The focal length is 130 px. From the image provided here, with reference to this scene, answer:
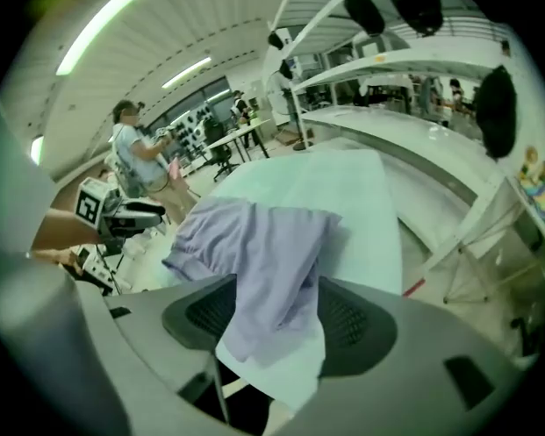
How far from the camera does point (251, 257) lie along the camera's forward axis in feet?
0.701

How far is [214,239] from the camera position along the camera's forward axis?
10.53 inches

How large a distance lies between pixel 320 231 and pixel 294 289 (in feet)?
0.300

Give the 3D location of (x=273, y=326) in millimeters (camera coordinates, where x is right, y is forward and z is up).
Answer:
(0, 152, -148)

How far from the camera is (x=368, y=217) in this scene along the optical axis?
0.701 feet

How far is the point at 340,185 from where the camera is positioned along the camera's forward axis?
0.985 feet

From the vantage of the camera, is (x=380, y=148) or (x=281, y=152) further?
(x=281, y=152)

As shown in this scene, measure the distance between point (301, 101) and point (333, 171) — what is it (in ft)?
16.509

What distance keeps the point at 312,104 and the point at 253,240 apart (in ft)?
18.007

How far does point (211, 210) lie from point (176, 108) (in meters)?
5.620

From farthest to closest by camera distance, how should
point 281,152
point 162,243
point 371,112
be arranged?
point 281,152
point 162,243
point 371,112

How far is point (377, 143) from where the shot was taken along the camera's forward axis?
115.7cm

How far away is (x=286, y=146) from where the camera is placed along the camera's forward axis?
105.63 inches

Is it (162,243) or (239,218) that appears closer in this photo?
(239,218)

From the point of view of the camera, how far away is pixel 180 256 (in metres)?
0.282

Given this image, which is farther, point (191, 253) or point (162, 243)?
point (162, 243)

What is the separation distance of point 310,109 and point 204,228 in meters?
5.342

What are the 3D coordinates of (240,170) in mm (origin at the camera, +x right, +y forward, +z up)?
(-157, 610, 228)

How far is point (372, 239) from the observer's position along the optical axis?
184mm

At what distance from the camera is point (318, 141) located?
2.325 metres

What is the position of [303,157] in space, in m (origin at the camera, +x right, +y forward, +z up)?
(0.119, 0.478, 0.235)

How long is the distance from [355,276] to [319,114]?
161.9 centimetres

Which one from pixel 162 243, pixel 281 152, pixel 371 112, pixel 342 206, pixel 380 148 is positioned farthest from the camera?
pixel 281 152
